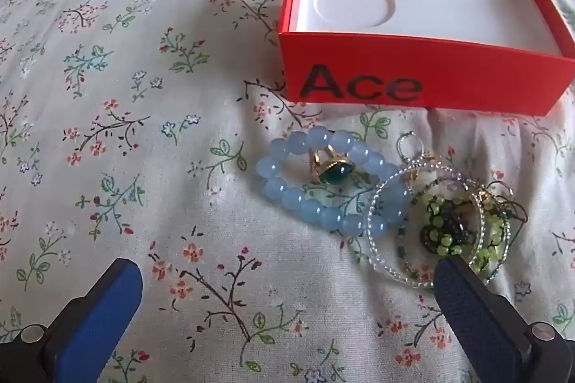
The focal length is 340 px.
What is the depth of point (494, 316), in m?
0.068
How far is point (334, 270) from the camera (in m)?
0.156
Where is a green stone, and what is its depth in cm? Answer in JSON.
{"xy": [336, 174], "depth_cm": 17.4}
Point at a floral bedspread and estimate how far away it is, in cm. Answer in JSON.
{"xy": [116, 96], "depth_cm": 21.0}
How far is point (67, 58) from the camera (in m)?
0.232
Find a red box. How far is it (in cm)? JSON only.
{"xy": [328, 65], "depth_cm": 17.6}
